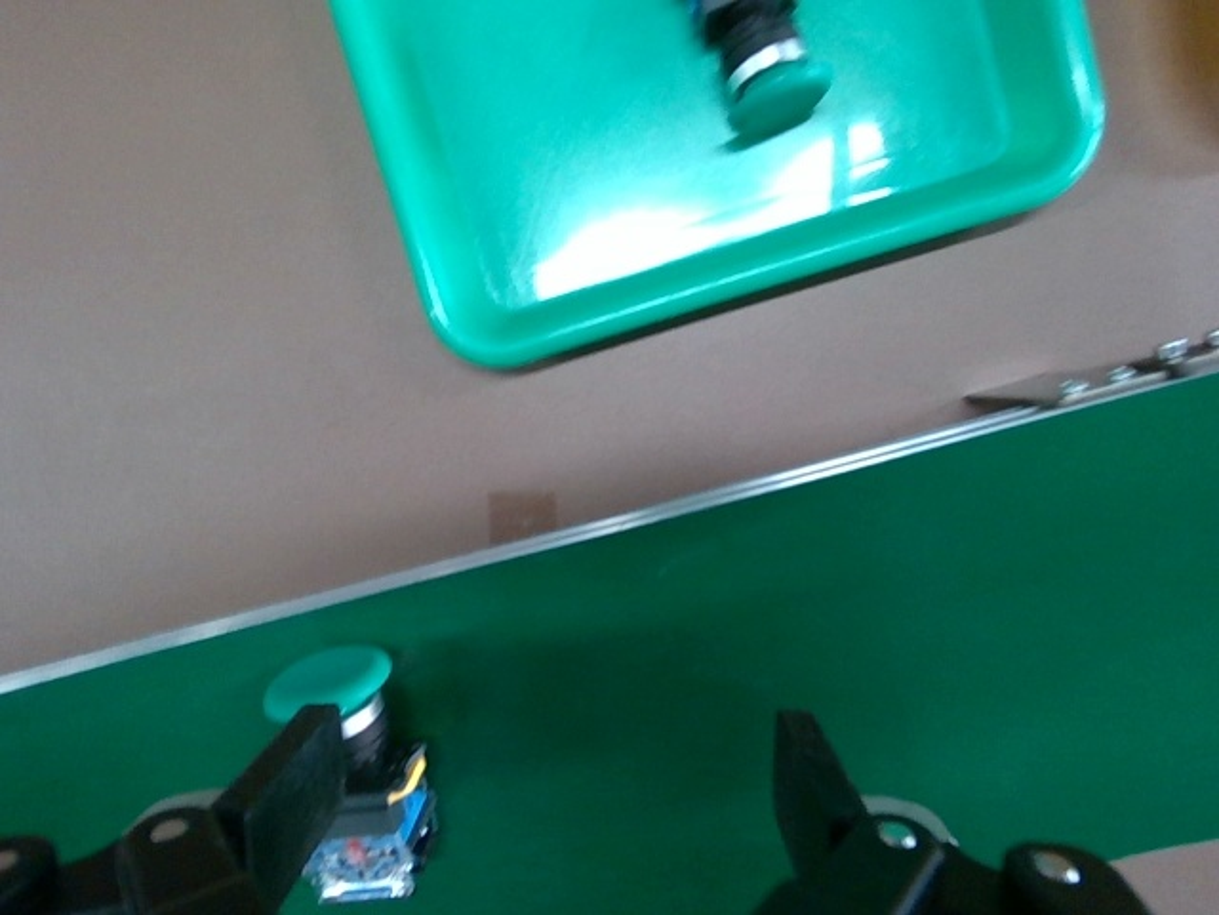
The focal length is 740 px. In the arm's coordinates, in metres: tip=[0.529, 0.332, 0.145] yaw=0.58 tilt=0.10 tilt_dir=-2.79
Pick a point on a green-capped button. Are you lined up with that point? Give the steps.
Green-capped button: pixel (349, 675)
Where the gripper would land: (604, 619)
Error right in the image ≈ -0.080 m
Error up in the image ≈ -0.015 m
Image right, in the arm's axes = (cos(yaw), sin(yaw)) = (cos(0.58), sin(0.58)) = (0.836, 0.548)
Image up, in the arm's axes = (-sin(yaw), cos(yaw)) = (-0.548, 0.836)
Move = error right · image right + error up · image up = -0.080 · (0.836, 0.548) + (-0.015) · (-0.548, 0.836) = (-0.059, -0.056) m
Goal = tip + move = (0.529, 0.332) + (-0.059, -0.056) = (0.470, 0.276) m
Distance to move = √((-0.059)² + (-0.056)²) = 0.081 m
Lined up (within 0.02 m)? 0.081 ≥ 0.02, so no
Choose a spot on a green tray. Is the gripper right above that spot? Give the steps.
Green tray: pixel (581, 201)
Where the gripper would land: (604, 619)
Error right in the image ≈ -0.013 m
Error up in the image ≈ 0.151 m
Image right, in the arm's axes = (cos(yaw), sin(yaw)) = (cos(0.58), sin(0.58)) = (0.836, 0.548)
Image up, in the arm's axes = (-sin(yaw), cos(yaw)) = (-0.548, 0.836)
Move = error right · image right + error up · image up = -0.013 · (0.836, 0.548) + 0.151 · (-0.548, 0.836) = (-0.094, 0.119) m
Goal = tip + move = (0.529, 0.332) + (-0.094, 0.119) = (0.435, 0.451) m
Distance to move = √((-0.094)² + 0.119²) = 0.152 m
Lined up (within 0.02 m)? 0.152 ≥ 0.02, so no
